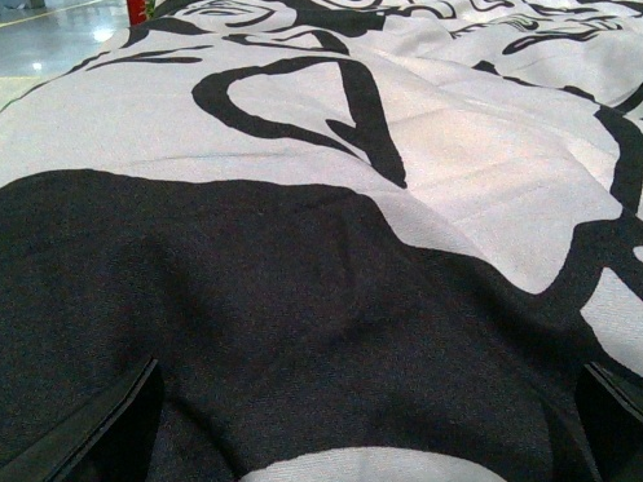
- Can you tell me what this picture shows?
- A rumpled cloth with bold black shapes and lines on a pale background fills most of the view, with dark gripper tips at the lower corners and a shiny floor at the top left.
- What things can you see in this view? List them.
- Patterned fabric, shiny floor, dark gripper tips, small red object
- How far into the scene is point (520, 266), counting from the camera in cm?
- Looks like 15.1 cm.
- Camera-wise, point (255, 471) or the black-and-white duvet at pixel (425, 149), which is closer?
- Looks like point (255, 471).
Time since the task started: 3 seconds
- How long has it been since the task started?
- It has been 3 seconds since the task started.
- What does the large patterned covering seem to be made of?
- Woven cloth
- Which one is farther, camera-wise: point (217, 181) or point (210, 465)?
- Probably point (217, 181).
